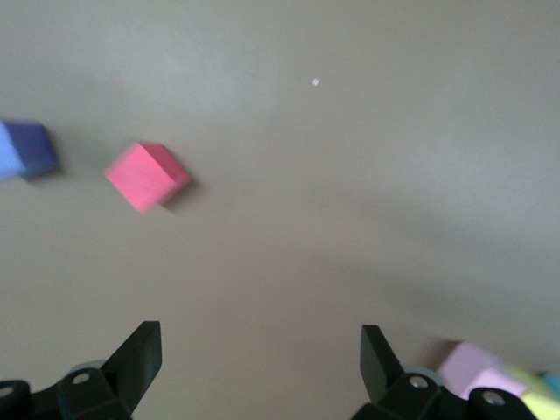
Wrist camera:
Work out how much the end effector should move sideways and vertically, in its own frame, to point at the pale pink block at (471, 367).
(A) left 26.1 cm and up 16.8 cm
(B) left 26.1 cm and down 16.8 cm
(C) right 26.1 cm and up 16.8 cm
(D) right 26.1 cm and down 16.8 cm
(D) right 26.1 cm and down 16.8 cm
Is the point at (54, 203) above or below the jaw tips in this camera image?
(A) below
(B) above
(B) above
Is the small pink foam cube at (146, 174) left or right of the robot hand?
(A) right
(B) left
(B) left
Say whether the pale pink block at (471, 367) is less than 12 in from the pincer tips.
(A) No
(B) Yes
(A) No
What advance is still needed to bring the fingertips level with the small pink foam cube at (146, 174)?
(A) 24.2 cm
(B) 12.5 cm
(A) 24.2 cm
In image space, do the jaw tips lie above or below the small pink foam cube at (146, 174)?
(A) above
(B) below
(B) below
